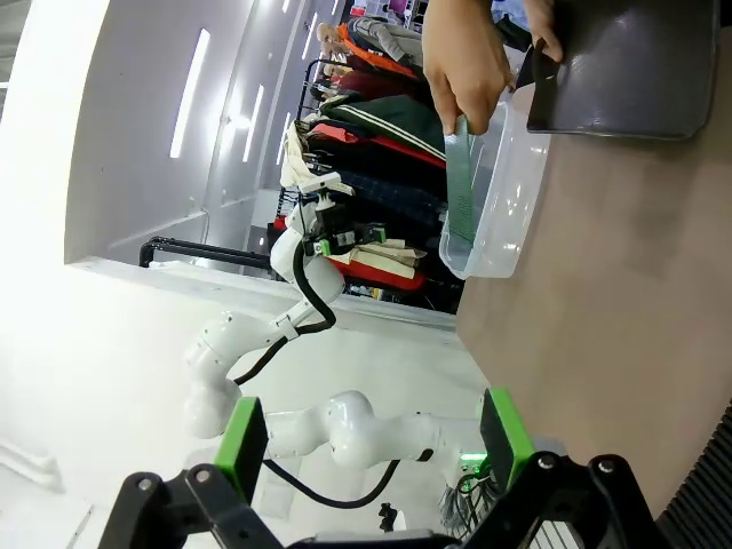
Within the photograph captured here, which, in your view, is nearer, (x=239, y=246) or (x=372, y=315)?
(x=372, y=315)

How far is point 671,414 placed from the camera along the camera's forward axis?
30.8cm

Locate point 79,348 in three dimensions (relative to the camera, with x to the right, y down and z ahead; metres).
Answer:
(-1.625, 0.364, 1.914)

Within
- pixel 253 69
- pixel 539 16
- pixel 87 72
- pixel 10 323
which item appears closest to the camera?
pixel 539 16

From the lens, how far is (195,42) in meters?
2.640

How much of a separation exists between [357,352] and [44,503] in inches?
104.36

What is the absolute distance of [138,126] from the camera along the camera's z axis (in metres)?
2.250

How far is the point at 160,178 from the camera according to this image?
2.849 metres

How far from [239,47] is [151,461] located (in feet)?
12.689

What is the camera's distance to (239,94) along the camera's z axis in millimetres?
4175

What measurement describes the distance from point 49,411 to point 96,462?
460 millimetres

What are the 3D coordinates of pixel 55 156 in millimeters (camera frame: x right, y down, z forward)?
(-1603, -657, 1616)

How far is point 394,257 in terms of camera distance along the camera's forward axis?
2026mm

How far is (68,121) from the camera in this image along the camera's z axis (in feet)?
5.171

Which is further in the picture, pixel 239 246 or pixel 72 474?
pixel 239 246

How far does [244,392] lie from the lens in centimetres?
202.0

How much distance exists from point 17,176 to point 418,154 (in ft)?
7.033

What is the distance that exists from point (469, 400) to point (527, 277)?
1.582 m

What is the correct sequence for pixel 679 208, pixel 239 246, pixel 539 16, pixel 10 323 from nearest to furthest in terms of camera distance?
pixel 679 208
pixel 539 16
pixel 10 323
pixel 239 246

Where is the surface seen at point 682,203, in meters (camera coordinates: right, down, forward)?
(0.335, -0.086, 0.342)

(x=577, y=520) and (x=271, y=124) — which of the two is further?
(x=271, y=124)

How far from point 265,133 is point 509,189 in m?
5.827

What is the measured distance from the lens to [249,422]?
0.418 feet
